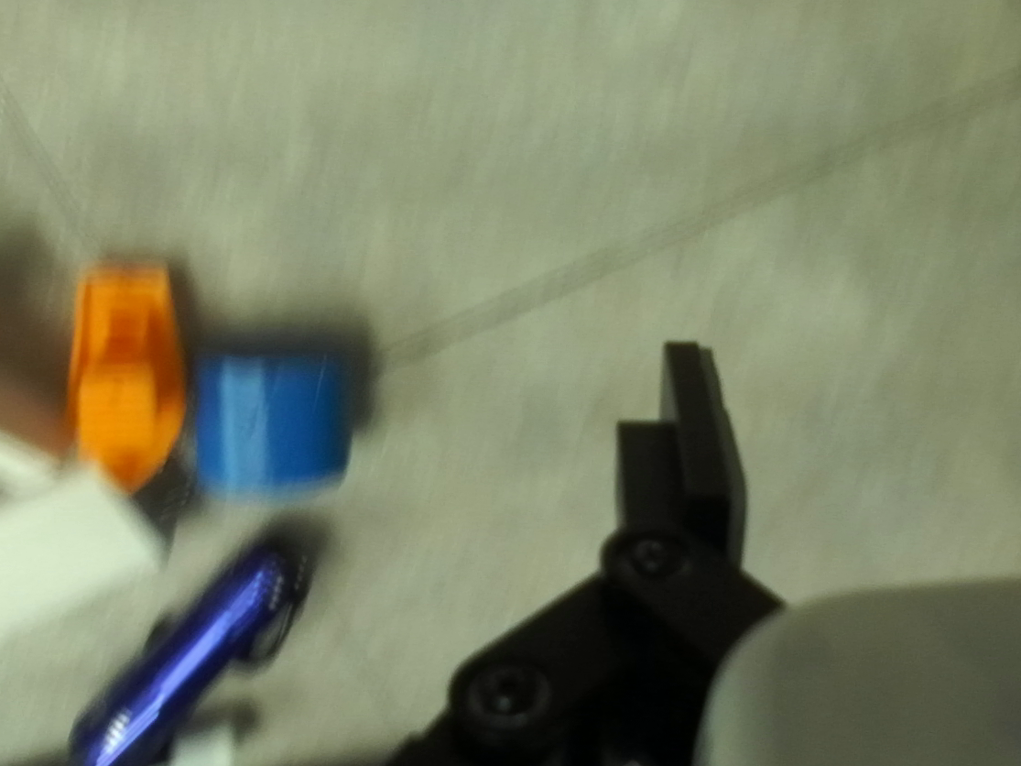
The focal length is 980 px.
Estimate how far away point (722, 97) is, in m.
0.32
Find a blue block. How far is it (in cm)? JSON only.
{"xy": [271, 430], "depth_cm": 28.0}
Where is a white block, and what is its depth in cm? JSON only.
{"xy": [46, 554], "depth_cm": 27.9}
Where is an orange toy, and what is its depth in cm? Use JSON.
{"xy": [130, 372], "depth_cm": 25.9}
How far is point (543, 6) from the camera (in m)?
0.29
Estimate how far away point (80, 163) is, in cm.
27.0
